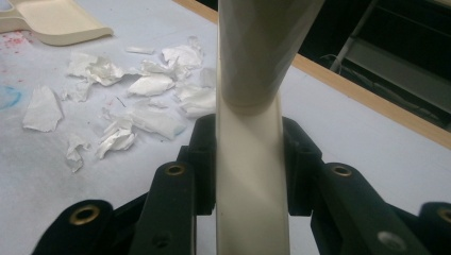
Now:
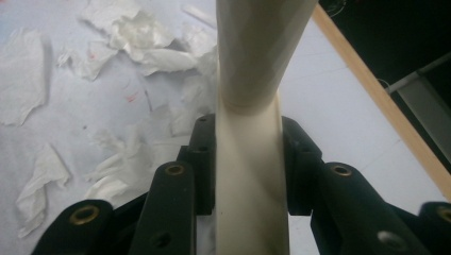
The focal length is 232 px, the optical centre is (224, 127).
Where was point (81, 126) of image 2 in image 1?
[86, 123]
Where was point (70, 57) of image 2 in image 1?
[68, 94]
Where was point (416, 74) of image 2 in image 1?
[351, 39]
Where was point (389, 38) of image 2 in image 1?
[318, 21]
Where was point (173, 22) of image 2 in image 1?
[123, 59]
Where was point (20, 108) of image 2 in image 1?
[51, 123]
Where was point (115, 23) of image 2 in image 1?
[87, 69]
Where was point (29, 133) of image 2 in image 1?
[60, 132]
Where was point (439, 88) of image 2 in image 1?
[374, 41]
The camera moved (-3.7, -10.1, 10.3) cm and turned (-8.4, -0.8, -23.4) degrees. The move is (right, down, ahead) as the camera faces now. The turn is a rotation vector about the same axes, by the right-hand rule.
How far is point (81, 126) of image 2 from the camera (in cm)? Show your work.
In image 1: (86, 123)
Lens distortion: small
With the camera's turn undone = (86, 123) rotated by (8.4, 0.8, 23.4) degrees = (106, 34)
Parallax in y = 34 - 126 = -92 px
Pixels from centre = 34 - 127 = -93 px
Depth = (focal length * move down - pixels from centre * move ahead) / parallax = (232 * (-10.1) - (-93) * 10.3) / (-92) = (-2343.2 - (-957.9)) / (-92) = -1385.3 / (-92) = 15.1 cm
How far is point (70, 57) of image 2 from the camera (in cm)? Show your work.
In image 1: (68, 94)
Lens distortion: small
With the camera's turn undone = (68, 94) rotated by (8.4, 0.8, 23.4) degrees = (99, -3)
Parallax in y = -3 - 57 = -60 px
Pixels from centre = -3 - 127 = -130 px
Depth = (focal length * move down - pixels from centre * move ahead) / parallax = (232 * (-10.1) - (-130) * 10.3) / (-60) = (-2343.2 - (-1339)) / (-60) = -1004.2 / (-60) = 16.7 cm
